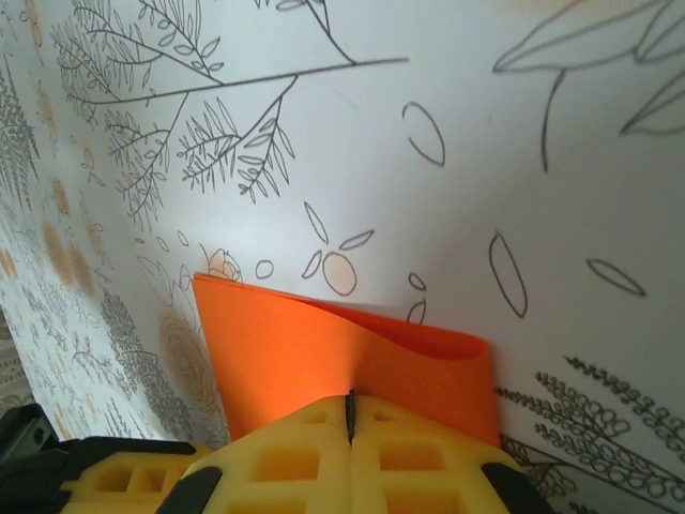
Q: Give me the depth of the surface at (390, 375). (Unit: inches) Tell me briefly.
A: 3.2 inches.
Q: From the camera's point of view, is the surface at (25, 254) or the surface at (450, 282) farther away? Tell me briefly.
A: The surface at (25, 254) is the more distant one.
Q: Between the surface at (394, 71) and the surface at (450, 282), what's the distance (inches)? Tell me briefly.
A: Estimated: 1.4 inches.
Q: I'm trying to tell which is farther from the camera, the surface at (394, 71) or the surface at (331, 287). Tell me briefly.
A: That would be the surface at (331, 287).
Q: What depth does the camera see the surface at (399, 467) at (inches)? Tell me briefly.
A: I'd say 2.8 inches.
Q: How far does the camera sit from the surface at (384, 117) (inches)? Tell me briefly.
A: Looks like 2.7 inches.
